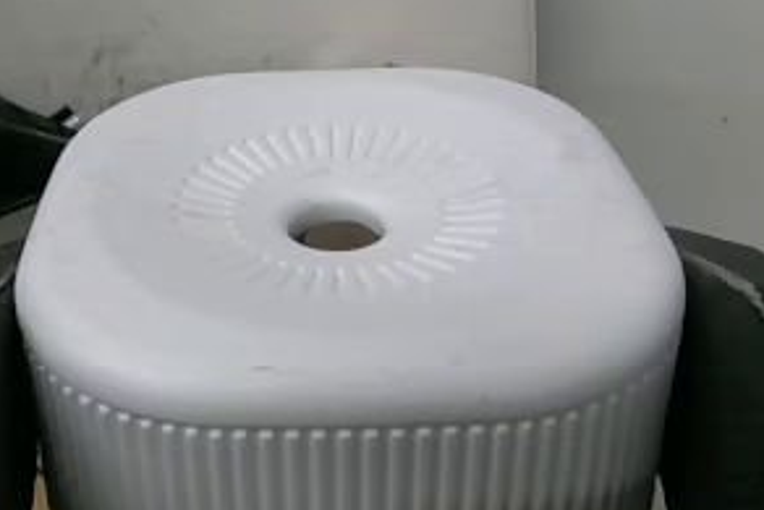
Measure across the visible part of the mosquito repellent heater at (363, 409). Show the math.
Real size ≈ 4.8 cm
Endpoints: (40, 409), (665, 409)
Size in pixels = 665 - 40 = 625 px
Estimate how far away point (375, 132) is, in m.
0.104
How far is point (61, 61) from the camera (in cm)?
13.2
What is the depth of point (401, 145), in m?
0.102
